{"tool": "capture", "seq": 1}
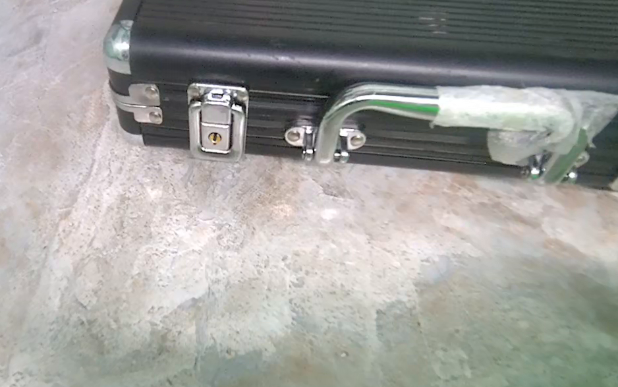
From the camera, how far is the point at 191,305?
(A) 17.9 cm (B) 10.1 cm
(A)
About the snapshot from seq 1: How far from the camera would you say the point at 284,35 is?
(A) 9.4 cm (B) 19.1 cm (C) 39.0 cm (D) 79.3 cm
(B)
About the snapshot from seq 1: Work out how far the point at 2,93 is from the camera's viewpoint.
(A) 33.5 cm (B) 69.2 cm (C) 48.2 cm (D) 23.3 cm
(D)
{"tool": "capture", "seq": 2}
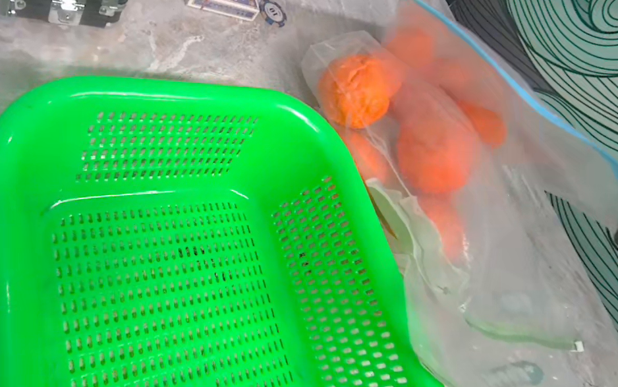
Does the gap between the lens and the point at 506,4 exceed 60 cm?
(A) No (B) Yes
(B)
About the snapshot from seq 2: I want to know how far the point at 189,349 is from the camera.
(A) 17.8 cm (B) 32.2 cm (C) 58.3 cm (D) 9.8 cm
(B)
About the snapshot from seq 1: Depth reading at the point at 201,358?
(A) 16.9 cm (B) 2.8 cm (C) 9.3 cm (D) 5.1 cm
(A)
